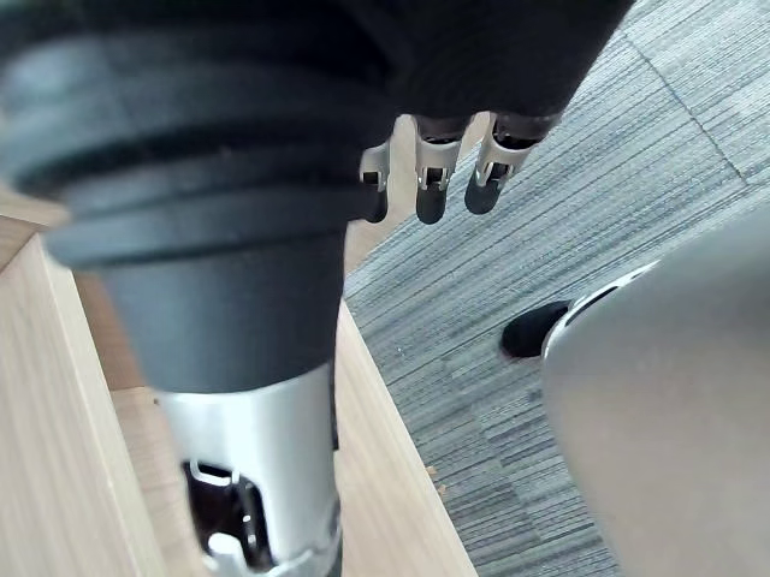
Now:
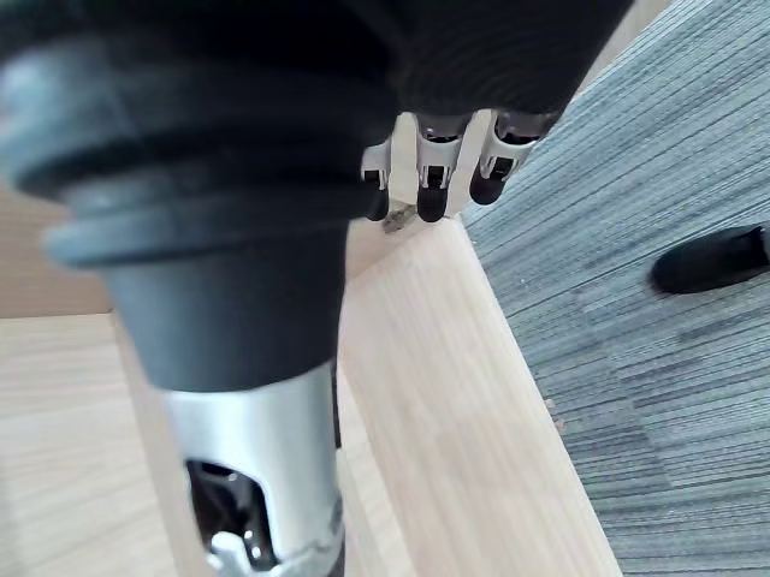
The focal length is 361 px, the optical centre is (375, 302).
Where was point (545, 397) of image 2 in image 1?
[427, 464]
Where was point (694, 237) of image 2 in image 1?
[530, 310]
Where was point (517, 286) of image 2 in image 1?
[395, 355]
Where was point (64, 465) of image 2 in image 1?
out of view
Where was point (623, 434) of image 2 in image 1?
[496, 493]
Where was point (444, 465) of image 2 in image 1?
hidden
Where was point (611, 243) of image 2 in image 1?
[468, 315]
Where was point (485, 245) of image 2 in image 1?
[364, 317]
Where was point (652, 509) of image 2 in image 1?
[528, 567]
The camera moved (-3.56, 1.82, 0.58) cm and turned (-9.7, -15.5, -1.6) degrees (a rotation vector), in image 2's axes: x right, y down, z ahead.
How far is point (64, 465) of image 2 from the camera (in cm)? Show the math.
Match in image 1: out of view, so can't triangulate
Depth ≈ 39.9 cm
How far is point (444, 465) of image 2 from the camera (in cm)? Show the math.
Match in image 1: hidden, so can't triangulate
Depth ≈ 62.5 cm
